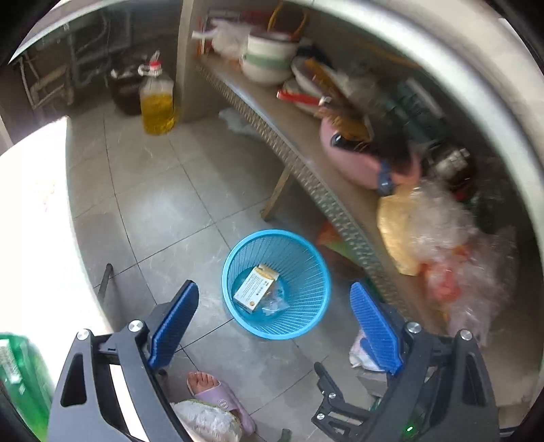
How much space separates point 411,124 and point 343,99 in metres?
0.24

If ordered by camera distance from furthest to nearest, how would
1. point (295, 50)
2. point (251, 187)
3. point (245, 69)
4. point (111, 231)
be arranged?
point (251, 187) → point (111, 231) → point (245, 69) → point (295, 50)

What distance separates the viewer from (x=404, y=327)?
70 millimetres

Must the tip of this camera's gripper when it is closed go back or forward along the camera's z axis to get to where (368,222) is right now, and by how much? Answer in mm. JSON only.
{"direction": "forward", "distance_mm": 264}

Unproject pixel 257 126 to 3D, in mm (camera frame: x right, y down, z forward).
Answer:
(-36, -256, 480)

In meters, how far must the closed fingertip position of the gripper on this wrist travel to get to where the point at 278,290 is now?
0.51

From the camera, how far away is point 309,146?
444 millimetres

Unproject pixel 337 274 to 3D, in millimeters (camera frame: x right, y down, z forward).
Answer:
(243, 170, 735)

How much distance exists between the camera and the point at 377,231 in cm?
39.2

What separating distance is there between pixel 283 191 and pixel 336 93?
0.30m

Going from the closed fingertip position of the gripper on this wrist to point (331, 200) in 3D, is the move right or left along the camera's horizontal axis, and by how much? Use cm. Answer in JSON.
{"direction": "right", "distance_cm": 11.9}

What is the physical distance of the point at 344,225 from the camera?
405mm

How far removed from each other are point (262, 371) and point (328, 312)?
0.981 feet

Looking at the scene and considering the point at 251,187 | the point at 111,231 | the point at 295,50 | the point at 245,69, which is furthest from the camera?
the point at 251,187

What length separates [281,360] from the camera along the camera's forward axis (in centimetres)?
55.6

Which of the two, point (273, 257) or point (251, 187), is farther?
point (251, 187)

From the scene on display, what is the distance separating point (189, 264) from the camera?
60.6 cm

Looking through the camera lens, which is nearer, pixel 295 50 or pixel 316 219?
pixel 295 50

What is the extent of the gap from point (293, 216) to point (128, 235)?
60.2cm

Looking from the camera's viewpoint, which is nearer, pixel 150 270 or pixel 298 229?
pixel 150 270

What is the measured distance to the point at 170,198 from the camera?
678mm

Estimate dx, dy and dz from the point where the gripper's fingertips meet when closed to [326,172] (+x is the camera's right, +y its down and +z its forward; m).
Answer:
(0.116, -0.154, 0.291)

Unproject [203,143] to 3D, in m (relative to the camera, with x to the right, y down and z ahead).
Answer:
(-0.297, -0.371, 0.823)

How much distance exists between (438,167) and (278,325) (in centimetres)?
64.6

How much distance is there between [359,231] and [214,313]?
0.46m

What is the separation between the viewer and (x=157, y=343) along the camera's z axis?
2.54 inches

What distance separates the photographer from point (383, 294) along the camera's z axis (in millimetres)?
388
